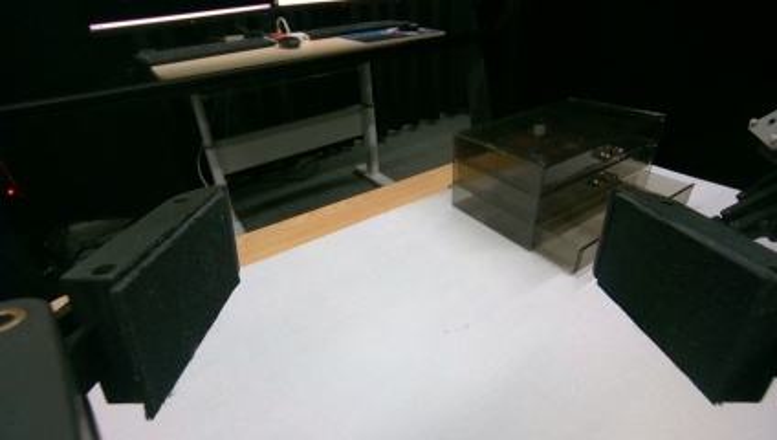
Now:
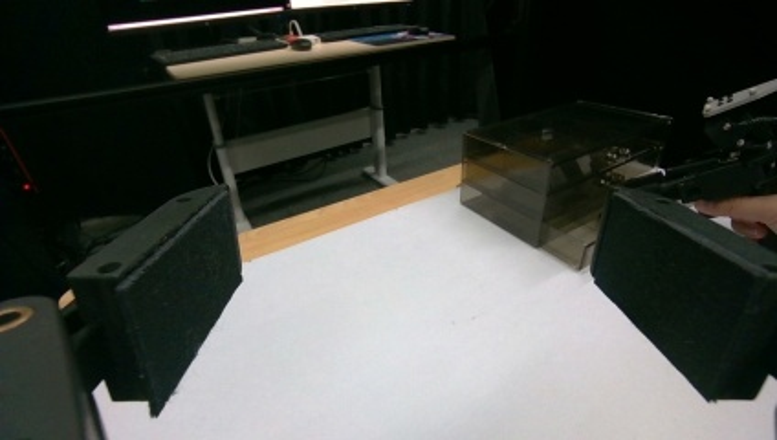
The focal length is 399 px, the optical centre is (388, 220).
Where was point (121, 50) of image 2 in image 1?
[107, 51]
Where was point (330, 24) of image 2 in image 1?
[319, 21]
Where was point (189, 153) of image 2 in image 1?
[178, 154]
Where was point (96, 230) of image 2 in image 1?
[84, 234]
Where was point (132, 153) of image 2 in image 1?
[120, 155]
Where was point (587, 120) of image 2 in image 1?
[579, 118]
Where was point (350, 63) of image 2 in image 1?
[340, 61]
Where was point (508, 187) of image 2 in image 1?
[500, 189]
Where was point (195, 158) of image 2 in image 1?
[184, 159]
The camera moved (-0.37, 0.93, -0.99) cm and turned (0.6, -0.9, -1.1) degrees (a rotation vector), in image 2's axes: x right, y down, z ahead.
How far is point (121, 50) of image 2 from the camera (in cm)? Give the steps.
Match in image 1: (107, 51)
Lens distortion: small
Without the rotation = (107, 51) rotated by (-0.6, 0.9, 1.1) degrees = (121, 52)
Parallax in y = 52 - 50 = 2 px, too small to triangulate
Depth by eye ~ 146.4 cm
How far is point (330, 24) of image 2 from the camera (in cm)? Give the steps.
Match in image 1: (319, 21)
Lens distortion: small
Without the rotation = (319, 21) rotated by (-0.6, 0.9, 1.1) degrees = (330, 25)
Parallax in y = 25 - 24 = 1 px, too small to triangulate
Depth by eye ~ 208.8 cm
